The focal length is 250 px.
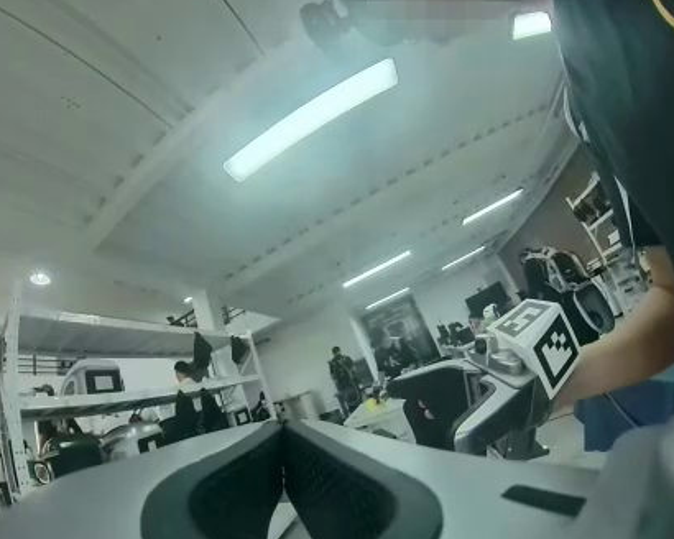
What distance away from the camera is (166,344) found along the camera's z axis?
1585mm

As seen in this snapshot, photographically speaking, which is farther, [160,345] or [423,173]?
[423,173]

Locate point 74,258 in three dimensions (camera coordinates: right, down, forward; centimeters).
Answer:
(-209.9, -17.3, 132.8)

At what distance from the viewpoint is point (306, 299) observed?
483.3 cm

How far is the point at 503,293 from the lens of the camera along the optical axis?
602.0 cm

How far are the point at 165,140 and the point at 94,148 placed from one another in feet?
1.590

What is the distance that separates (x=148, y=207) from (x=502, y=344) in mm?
2325

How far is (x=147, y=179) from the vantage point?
4.291 feet

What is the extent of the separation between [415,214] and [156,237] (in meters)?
3.515

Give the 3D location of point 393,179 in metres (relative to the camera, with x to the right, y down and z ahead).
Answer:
(0.698, -1.074, 3.017)

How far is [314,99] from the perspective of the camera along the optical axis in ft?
4.318

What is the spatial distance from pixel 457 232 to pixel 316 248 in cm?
323.8

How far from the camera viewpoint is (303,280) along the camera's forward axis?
4338 mm

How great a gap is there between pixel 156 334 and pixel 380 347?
8.005 ft

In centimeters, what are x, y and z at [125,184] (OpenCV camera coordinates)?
(-144.7, -67.1, 133.6)

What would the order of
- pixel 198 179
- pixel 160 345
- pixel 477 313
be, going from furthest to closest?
1. pixel 477 313
2. pixel 198 179
3. pixel 160 345

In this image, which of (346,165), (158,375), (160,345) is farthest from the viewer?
(158,375)

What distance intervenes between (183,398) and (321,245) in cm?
273.6

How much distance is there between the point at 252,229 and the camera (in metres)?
2.645

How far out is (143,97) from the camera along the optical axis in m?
1.049

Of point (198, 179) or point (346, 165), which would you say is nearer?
point (198, 179)

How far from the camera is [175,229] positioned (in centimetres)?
204.5
